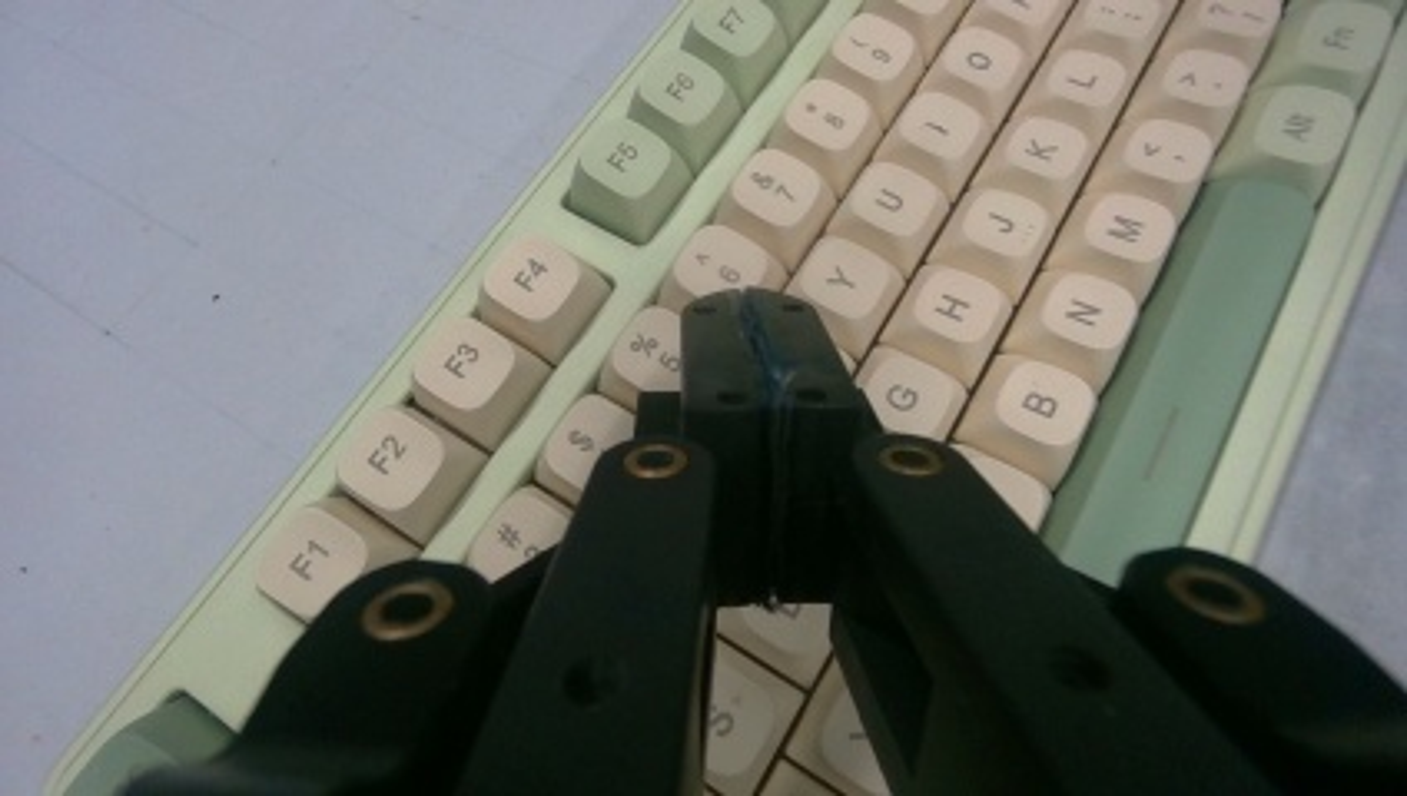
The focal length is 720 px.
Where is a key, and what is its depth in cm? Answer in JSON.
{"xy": [406, 465], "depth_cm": 11.4}
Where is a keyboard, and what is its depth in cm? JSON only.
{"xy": [1063, 190], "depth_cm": 12.9}
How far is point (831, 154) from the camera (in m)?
0.13
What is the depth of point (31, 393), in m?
0.17
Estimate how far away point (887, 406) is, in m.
0.12
